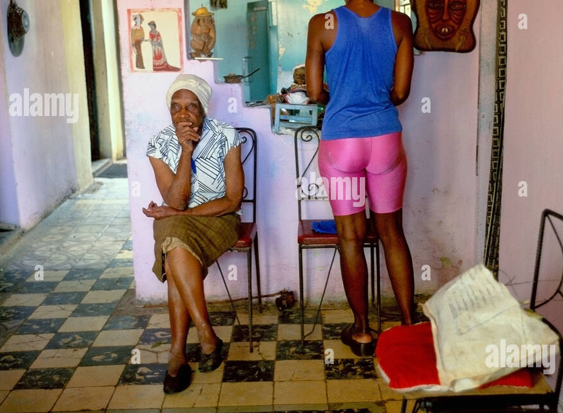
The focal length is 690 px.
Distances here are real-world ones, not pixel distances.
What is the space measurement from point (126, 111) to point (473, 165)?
194 centimetres

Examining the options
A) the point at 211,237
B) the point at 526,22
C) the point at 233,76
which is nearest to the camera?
the point at 526,22

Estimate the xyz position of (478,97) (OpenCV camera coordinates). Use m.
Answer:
(1.05, -0.58, 3.62)

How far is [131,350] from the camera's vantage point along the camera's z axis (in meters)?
3.45

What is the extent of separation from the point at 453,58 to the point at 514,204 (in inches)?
46.1

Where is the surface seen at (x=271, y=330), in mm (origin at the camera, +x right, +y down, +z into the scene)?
(-49, 653, 3600)

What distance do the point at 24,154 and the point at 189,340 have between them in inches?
118

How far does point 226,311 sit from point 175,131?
1.13 m

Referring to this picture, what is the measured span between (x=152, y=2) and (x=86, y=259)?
200 centimetres

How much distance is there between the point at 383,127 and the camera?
3.04m

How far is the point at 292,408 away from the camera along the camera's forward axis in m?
2.81

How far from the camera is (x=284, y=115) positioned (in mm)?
3739

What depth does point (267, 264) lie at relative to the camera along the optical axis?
3.97 m

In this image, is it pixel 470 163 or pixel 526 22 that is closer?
pixel 526 22

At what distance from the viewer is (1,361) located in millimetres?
3357

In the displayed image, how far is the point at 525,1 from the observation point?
2.62m

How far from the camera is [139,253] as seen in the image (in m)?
3.98

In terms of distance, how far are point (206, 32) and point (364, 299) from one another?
1.63 metres

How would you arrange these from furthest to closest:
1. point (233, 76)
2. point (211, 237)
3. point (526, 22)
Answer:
1. point (233, 76)
2. point (211, 237)
3. point (526, 22)

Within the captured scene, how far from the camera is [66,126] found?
6886mm

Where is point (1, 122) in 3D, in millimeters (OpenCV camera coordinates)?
(-2183, -654, 5558)

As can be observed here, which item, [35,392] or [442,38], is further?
[442,38]

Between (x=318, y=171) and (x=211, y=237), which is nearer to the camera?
(x=211, y=237)
